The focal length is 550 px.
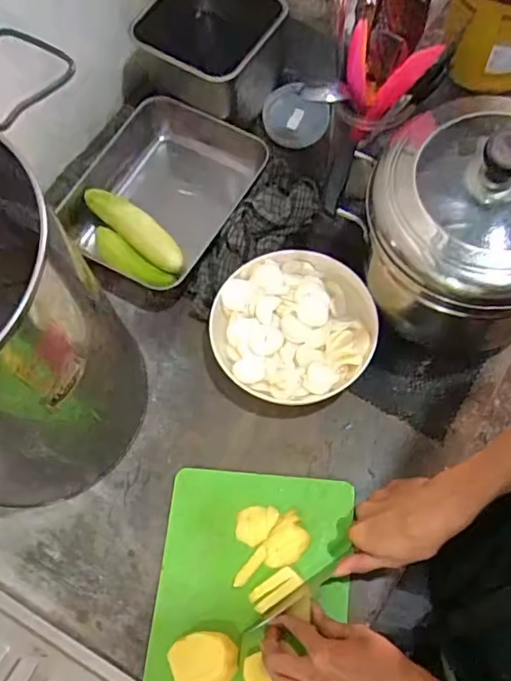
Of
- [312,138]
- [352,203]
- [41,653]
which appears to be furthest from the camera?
[312,138]

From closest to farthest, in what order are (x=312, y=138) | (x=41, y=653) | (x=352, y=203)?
1. (x=41, y=653)
2. (x=352, y=203)
3. (x=312, y=138)

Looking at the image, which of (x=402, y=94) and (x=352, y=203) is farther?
(x=352, y=203)

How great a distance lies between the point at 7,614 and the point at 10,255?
376 mm

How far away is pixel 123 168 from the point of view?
2.542 ft

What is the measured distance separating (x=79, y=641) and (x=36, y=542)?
4.60 inches

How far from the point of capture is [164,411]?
0.645m

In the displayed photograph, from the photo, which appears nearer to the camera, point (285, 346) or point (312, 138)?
point (285, 346)

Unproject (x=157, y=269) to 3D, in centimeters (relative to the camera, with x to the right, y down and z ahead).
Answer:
(-11.7, -7.9, 70.8)

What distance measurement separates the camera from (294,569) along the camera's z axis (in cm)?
55.3

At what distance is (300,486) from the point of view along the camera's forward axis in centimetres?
58.9

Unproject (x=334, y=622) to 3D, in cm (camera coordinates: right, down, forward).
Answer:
(8.0, 28.5, 51.2)

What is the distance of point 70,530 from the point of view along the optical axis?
0.594 metres

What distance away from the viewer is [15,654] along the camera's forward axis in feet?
1.765

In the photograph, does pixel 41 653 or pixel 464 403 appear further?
pixel 464 403

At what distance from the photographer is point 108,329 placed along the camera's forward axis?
54.8cm

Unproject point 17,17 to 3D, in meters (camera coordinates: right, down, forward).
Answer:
(-0.238, -0.318, 0.646)

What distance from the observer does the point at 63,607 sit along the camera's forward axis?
557 millimetres

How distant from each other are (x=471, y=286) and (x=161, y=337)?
14.20 inches

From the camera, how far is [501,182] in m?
0.521

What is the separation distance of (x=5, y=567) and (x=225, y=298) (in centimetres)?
38.4

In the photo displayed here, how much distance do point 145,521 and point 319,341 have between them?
28.2cm

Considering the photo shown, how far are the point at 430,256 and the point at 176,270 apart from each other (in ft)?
1.032
